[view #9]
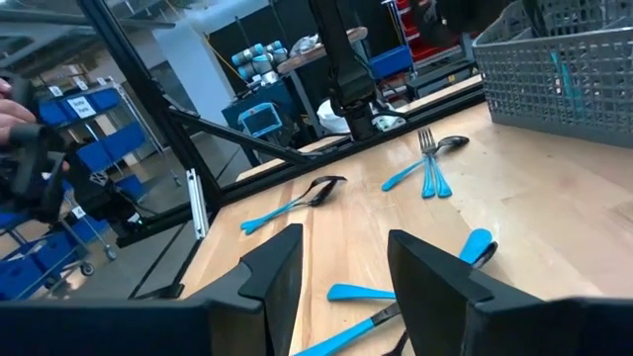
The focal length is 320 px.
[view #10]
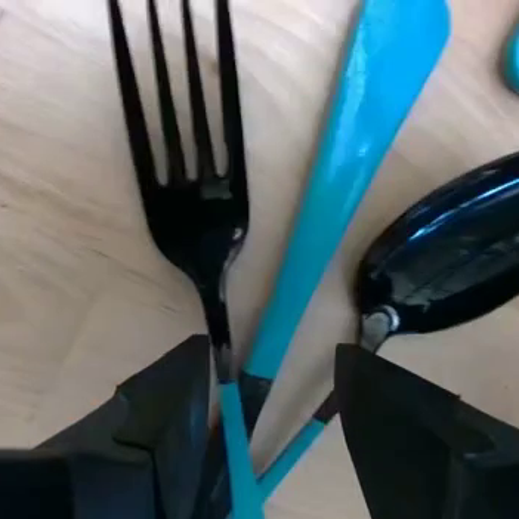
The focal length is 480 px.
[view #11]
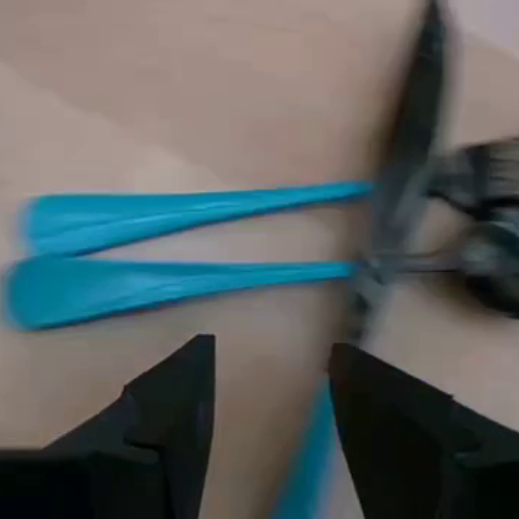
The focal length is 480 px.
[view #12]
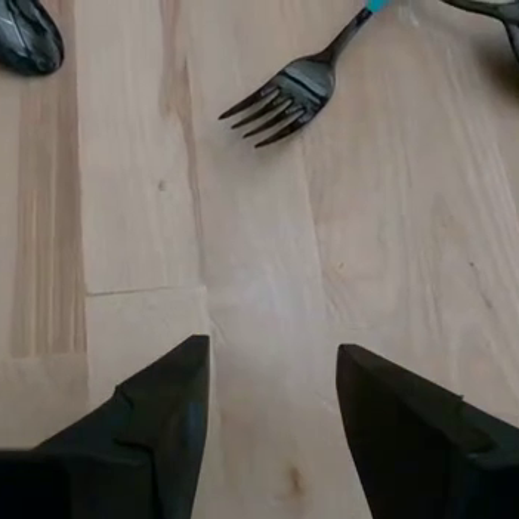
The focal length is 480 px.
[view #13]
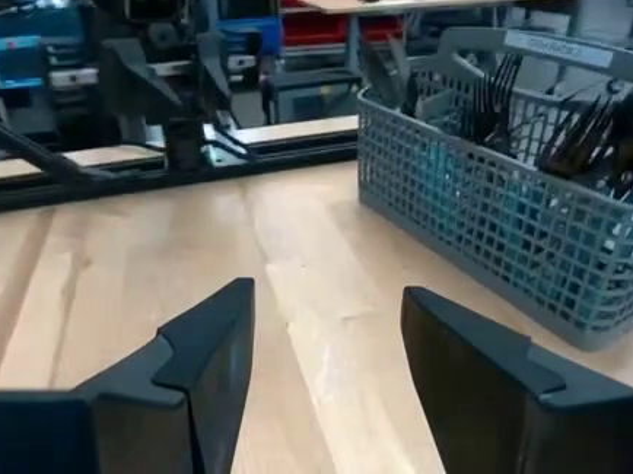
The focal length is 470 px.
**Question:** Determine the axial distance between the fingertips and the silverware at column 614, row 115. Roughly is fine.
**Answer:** ~217 mm

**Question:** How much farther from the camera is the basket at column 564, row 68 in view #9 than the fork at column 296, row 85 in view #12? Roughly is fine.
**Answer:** 165 mm

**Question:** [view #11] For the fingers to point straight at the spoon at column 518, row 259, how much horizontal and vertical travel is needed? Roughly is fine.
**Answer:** right: 83 mm, up: 4 mm

